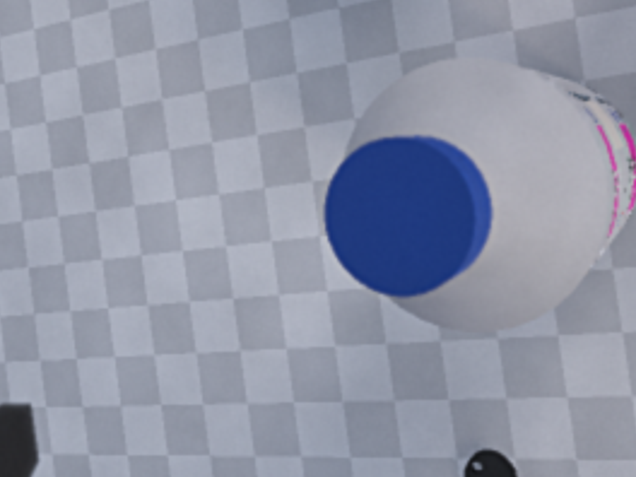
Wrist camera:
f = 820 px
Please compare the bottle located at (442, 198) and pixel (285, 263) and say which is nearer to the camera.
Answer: It's the bottle located at (442, 198).
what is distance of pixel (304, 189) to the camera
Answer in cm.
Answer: I'd say 33.6 centimetres.
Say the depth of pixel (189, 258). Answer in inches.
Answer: 14.4 inches.
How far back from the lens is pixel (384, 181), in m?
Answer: It's 0.154 metres away.
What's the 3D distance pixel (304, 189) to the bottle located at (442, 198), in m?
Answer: Estimated: 0.190 metres.
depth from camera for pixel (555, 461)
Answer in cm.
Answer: 30.7 centimetres.
